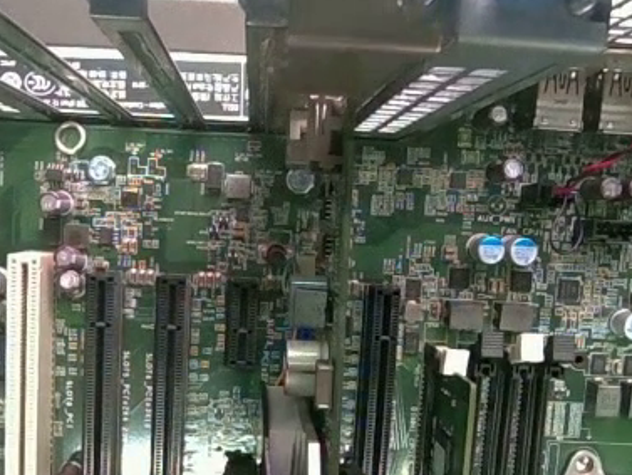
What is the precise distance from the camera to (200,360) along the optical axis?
195 mm

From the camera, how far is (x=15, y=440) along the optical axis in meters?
0.181

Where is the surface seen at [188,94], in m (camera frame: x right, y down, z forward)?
(-0.029, -0.032, 0.150)

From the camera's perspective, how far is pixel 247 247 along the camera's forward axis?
0.196 metres

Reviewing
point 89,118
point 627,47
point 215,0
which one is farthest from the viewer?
point 89,118

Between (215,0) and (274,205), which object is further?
(274,205)

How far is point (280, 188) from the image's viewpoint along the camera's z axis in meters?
0.197

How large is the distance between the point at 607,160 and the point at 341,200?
0.227ft

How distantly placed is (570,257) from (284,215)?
0.287 ft

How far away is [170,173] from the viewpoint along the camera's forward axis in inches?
7.61

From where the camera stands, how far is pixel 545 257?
20.5 cm

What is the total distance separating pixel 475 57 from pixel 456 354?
4.14 inches

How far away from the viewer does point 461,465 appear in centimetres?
17.6

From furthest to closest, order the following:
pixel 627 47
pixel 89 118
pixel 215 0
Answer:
pixel 89 118
pixel 627 47
pixel 215 0

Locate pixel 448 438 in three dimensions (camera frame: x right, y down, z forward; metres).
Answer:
(0.037, 0.056, 0.184)

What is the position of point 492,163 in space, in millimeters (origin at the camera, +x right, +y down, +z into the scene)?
(52, -22, 202)

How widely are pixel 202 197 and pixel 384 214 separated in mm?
54

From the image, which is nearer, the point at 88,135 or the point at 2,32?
the point at 2,32

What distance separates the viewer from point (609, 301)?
0.207m

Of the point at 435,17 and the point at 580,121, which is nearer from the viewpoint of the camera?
the point at 435,17

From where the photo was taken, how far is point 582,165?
0.672 ft

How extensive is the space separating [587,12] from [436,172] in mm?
111
